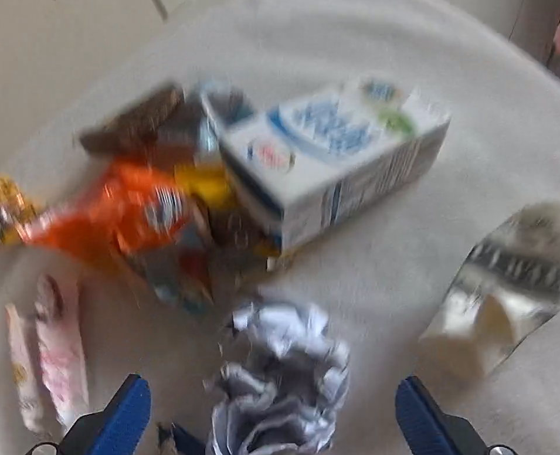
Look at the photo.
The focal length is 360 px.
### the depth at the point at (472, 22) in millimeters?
255 mm.

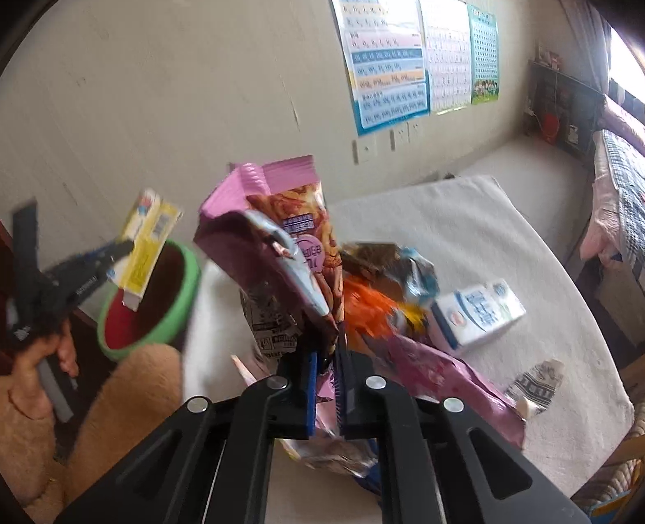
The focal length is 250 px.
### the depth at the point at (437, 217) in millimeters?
363 mm.

